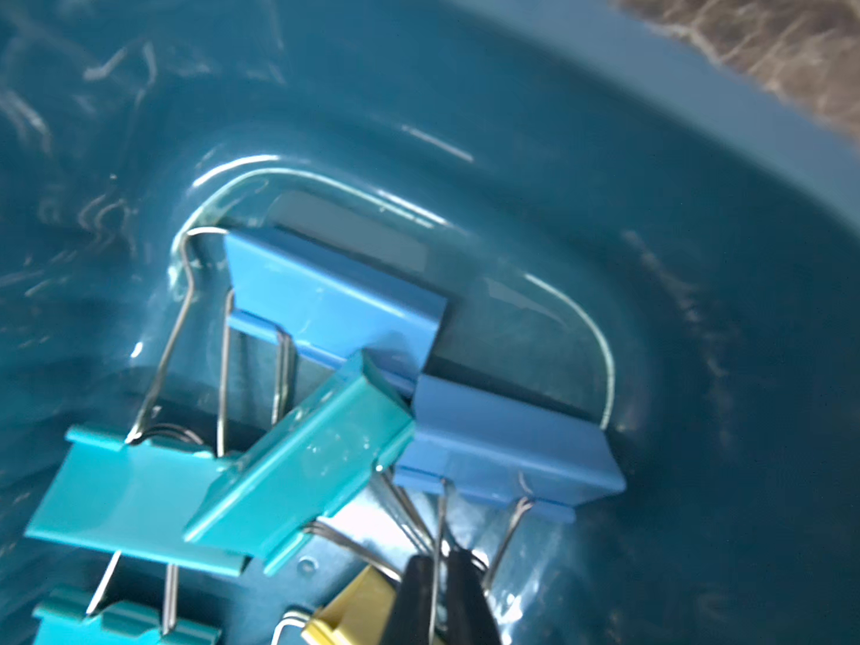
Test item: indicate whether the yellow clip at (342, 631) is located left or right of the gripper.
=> Left.
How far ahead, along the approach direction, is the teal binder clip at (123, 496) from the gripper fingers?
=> 12 millimetres.
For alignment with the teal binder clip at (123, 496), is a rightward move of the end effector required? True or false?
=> False.
